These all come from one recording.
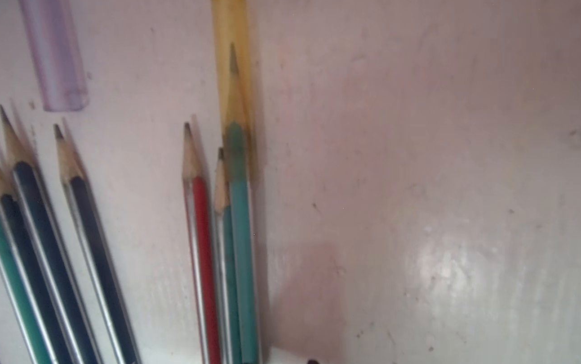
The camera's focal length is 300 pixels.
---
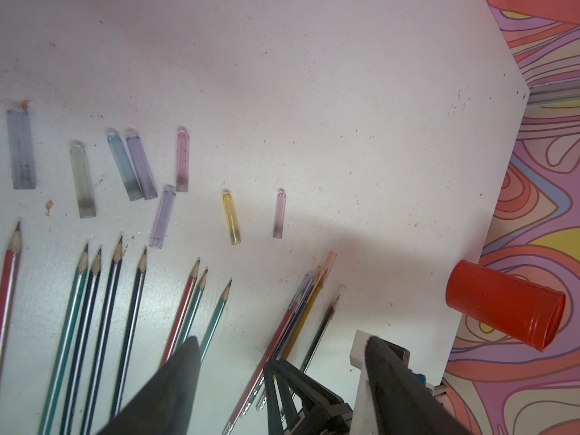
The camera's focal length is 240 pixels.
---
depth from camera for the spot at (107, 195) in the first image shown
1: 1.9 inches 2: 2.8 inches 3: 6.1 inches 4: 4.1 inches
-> 4
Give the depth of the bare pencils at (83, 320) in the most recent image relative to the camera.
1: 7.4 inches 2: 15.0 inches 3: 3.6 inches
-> 1
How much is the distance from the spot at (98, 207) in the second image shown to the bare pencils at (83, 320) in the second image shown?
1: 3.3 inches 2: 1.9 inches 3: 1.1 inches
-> 1
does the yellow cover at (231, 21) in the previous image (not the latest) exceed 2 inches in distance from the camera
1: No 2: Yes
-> 2
